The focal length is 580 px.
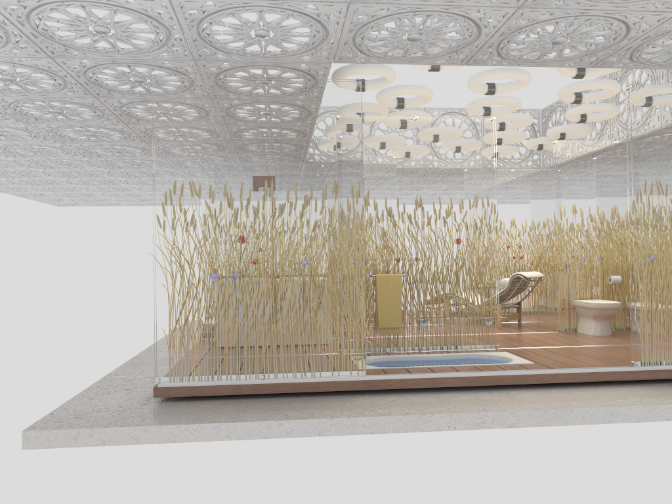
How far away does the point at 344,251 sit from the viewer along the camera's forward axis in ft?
16.7

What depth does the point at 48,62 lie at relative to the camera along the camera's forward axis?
16.9 ft

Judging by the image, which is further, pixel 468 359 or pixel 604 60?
pixel 468 359

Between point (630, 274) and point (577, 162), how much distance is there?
9.67ft

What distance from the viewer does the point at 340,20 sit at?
169 inches

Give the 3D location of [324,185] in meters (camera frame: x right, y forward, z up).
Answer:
(-0.10, 5.07, 0.58)

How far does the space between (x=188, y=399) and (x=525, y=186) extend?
7.56 meters

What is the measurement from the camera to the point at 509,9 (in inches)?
163

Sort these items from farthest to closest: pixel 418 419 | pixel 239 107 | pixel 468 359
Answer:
1. pixel 468 359
2. pixel 239 107
3. pixel 418 419

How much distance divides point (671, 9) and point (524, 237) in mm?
6490

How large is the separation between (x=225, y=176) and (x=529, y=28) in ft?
8.91

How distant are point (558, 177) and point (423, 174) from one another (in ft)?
8.28

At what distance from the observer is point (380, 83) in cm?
665

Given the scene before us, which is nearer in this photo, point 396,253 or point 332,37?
point 332,37

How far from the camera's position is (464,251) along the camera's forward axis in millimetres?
6468

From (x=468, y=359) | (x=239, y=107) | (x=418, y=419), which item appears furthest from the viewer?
(x=468, y=359)

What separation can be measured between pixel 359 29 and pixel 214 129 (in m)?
1.49

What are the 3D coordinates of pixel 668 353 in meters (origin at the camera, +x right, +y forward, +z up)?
(3.06, 5.36, -0.93)

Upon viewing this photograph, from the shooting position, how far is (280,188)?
5.03m

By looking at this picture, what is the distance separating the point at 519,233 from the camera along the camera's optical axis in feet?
34.2

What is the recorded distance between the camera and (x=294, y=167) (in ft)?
16.6

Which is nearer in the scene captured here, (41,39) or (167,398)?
(41,39)

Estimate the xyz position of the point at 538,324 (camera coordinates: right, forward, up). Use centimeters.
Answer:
(307, 882, -110)
